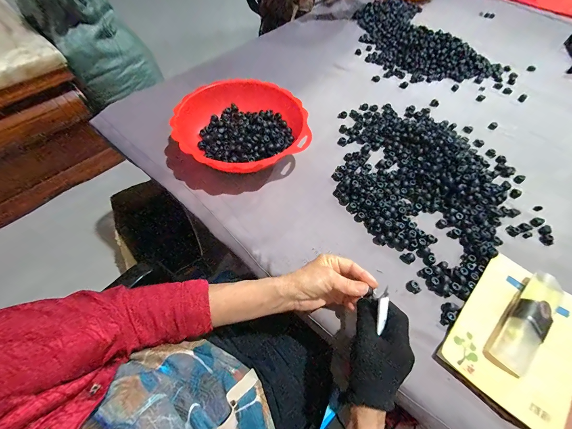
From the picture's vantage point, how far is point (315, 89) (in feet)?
2.222

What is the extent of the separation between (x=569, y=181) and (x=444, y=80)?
0.382m

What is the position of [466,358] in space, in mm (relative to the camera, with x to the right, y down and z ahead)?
(239, 190, 348)

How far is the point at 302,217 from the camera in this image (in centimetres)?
47.1

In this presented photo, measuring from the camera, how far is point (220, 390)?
0.294 meters

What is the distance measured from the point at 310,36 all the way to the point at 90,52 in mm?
801

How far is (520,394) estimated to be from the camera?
1.057 ft

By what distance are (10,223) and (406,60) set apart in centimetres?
156.2

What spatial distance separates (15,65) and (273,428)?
3.883 ft

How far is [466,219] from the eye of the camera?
466 mm

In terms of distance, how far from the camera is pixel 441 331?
372 millimetres

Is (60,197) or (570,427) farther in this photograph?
(60,197)

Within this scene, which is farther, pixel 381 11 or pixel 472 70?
pixel 381 11

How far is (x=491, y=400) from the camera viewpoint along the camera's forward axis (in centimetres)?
32.2

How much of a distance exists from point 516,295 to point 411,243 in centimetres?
15.8

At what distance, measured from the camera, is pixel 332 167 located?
0.525 metres

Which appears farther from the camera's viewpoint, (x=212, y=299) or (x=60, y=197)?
(x=60, y=197)

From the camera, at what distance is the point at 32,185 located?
105.2cm

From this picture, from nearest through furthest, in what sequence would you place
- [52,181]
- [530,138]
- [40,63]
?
[530,138]
[40,63]
[52,181]

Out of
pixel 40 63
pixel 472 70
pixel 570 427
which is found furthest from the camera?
pixel 40 63

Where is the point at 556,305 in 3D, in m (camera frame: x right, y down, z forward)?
(0.386, 0.130, 0.376)

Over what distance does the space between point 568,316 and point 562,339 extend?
37mm

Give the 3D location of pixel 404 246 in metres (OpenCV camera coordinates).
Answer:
(0.196, 0.054, 0.436)
